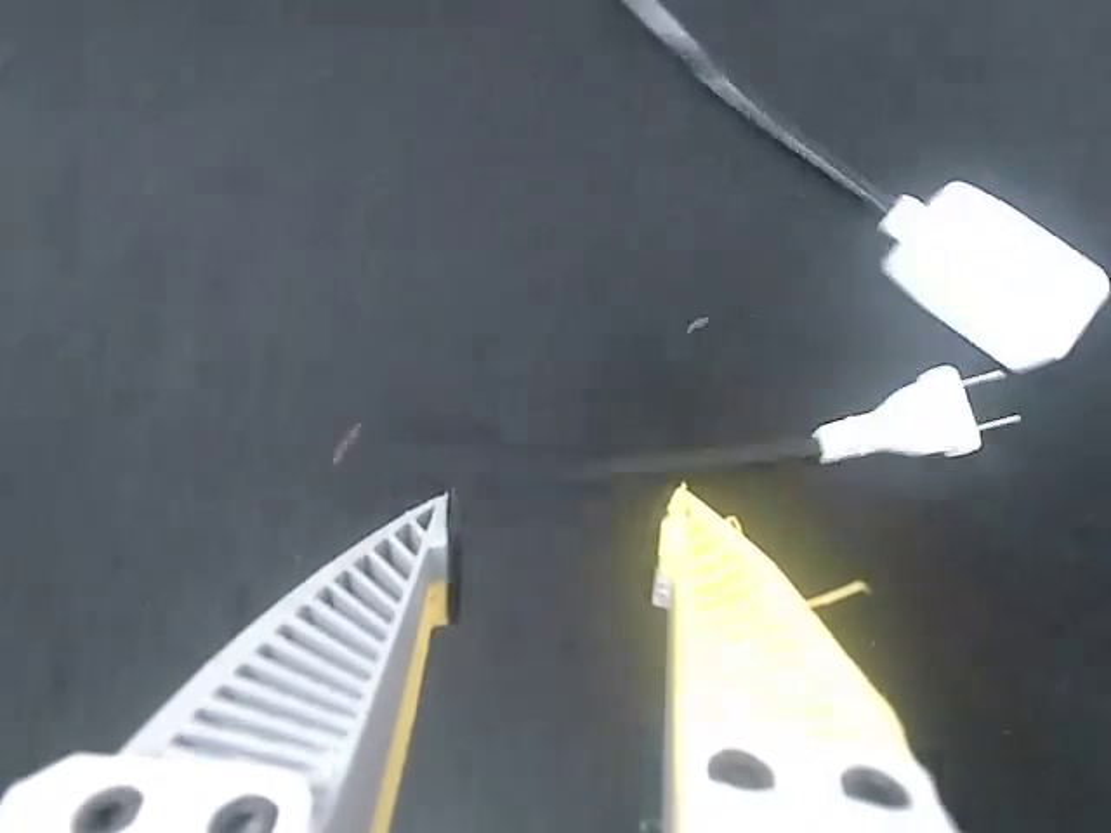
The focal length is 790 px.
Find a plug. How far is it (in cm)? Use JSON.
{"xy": [927, 417], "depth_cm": 20.9}
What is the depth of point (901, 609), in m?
0.208
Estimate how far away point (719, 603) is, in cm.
10.1
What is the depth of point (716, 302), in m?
0.222
